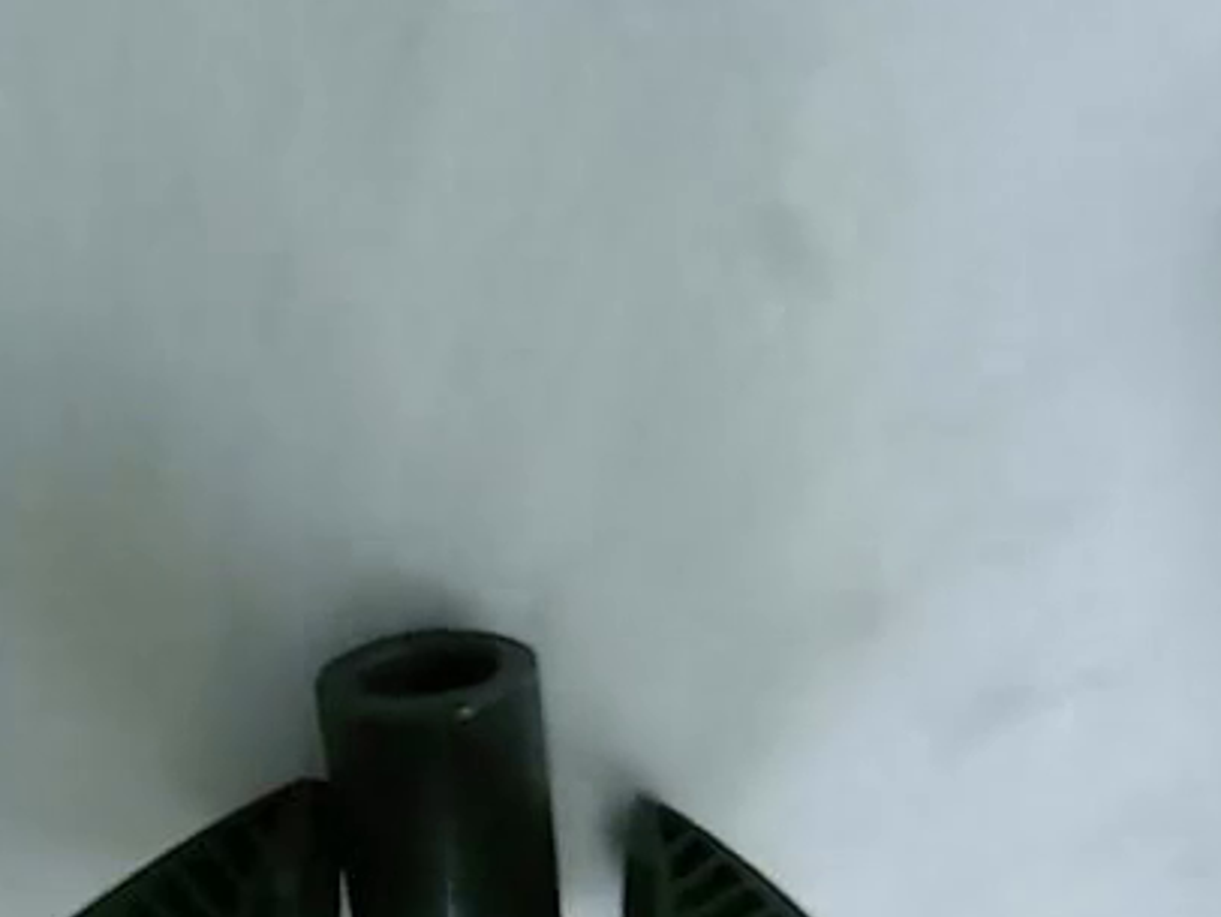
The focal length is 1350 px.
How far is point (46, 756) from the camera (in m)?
0.143
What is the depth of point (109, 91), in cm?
11.8
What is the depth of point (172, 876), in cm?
11.7
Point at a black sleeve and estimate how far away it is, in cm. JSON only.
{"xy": [449, 819], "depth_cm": 12.2}
